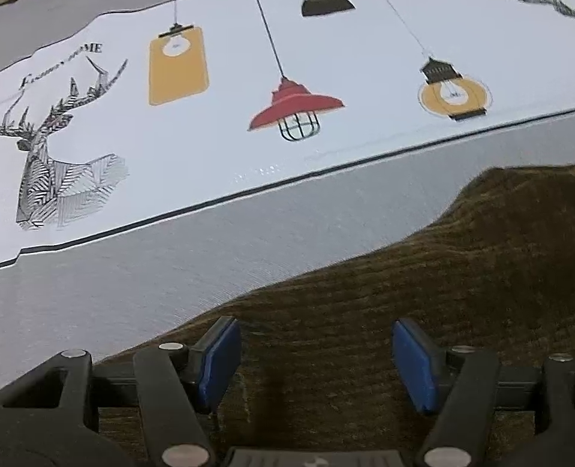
(1) i need the depth for the point at 78,74
Solution: approximately 45.1 centimetres
(2) What is the Euclidean distance between the point at 176,9 and the point at 434,180?
Solution: approximately 38.0 centimetres
(3) Camera-wise, the point at 176,9 or the point at 53,220, which is closer?
Solution: the point at 53,220
(4) Identify the one closer to the camera: the point at 434,180 or the point at 21,92.
Solution: the point at 434,180
